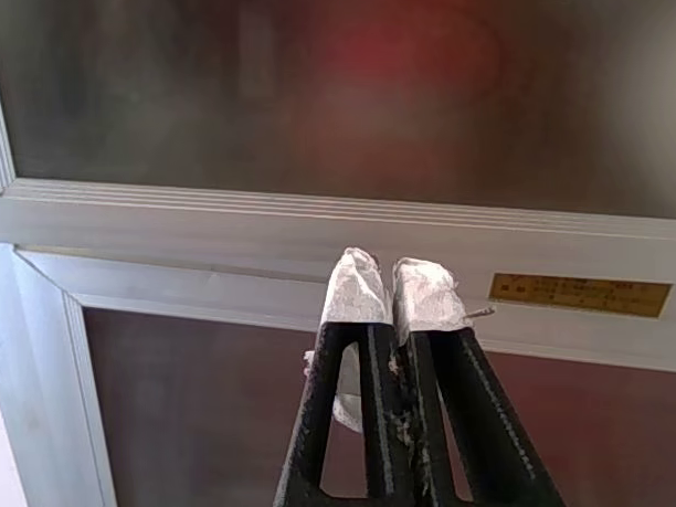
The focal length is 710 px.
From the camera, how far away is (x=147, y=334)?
0.413m

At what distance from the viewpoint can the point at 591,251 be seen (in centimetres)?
35.2

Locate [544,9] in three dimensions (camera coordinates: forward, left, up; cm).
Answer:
(31.4, -8.8, 10.4)

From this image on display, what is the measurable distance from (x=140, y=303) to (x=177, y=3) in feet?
0.528

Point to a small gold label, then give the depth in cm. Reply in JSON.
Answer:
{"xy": [579, 295], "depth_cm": 36.6}

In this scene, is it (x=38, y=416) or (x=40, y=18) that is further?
(x=38, y=416)

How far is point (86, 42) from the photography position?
338 mm

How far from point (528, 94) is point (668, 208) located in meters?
0.094

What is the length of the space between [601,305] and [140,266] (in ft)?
0.799

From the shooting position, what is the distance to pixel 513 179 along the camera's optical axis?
0.356m

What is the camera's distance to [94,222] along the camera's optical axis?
0.369m

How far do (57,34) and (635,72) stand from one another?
0.868 feet

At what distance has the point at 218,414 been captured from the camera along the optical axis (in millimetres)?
443

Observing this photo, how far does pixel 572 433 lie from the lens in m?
0.421

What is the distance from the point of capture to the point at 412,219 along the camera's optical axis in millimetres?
356

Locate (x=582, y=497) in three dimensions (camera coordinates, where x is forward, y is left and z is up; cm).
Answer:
(45.7, -16.0, -16.0)

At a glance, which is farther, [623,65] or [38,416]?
[38,416]
